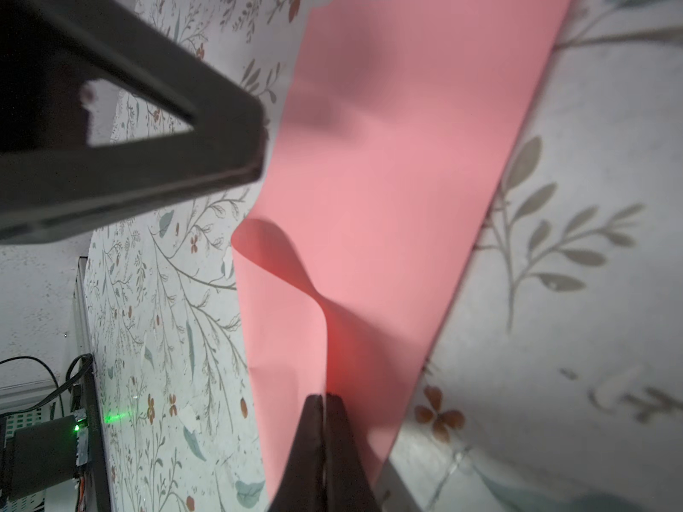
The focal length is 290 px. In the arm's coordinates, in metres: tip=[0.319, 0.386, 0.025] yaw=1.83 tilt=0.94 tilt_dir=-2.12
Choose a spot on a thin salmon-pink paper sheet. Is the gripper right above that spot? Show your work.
Thin salmon-pink paper sheet: pixel (411, 91)
Going straight down, the gripper lands at: (335, 407)
Offset right in the image ~ 0.037 m
Offset up in the image ~ 0.089 m
Image right, in the arm's axes = (cos(yaw), sin(yaw)) = (cos(1.83), sin(1.83)) = (-0.256, 0.967)
Image up, in the arm's axes = (-sin(yaw), cos(yaw)) = (-0.967, -0.256)
Move = offset right * image right + offset up * image up = 0.037 * (-0.256, 0.967) + 0.089 * (-0.967, -0.256) = (-0.096, 0.013) m
New position = tip + move = (0.319, 0.386) + (-0.096, 0.013) = (0.223, 0.399) m
Distance to move = sqrt((-0.096)**2 + 0.013**2) = 0.097 m
Lined up (within 0.02 m)? 0.097 >= 0.02, so no
